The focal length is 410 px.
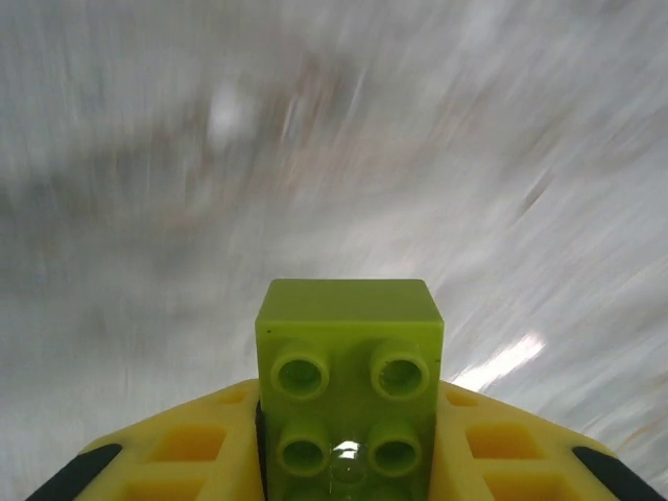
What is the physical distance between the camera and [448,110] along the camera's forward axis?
197 millimetres

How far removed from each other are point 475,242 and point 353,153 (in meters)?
0.072

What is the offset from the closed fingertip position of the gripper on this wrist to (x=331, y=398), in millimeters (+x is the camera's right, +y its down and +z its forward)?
(-3, -9, -20)

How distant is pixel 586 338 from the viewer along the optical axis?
0.666 feet

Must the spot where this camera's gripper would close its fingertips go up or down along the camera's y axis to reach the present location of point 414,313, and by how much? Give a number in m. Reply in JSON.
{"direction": "up", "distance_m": 0.024}

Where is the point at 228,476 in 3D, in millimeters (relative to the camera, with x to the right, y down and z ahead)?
(-15, 30, 55)

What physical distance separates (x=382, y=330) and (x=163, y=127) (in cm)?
15.2

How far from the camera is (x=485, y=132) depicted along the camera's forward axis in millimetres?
200

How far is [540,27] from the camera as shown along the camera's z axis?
0.206 m

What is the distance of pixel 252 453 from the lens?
0.062 metres

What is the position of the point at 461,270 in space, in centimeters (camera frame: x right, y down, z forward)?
(5.8, 0.9, 19.5)

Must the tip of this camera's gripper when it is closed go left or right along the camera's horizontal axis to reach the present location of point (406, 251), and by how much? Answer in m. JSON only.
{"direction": "right", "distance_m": 0.030}

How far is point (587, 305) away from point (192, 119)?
209mm

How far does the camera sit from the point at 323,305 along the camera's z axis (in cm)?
7.5

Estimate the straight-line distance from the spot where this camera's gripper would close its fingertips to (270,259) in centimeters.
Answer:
9.9

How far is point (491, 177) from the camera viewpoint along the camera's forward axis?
0.199m

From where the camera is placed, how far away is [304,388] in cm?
7.1

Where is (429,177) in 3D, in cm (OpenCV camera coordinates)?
(4.3, -3.5, 19.4)

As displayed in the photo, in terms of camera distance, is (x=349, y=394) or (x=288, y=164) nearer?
(x=349, y=394)

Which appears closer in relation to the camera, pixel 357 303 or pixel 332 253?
pixel 357 303

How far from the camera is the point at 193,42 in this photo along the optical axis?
180 millimetres

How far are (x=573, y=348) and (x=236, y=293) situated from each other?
0.166 metres

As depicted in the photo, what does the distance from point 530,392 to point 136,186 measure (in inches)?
8.09

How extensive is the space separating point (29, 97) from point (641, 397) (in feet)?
1.042
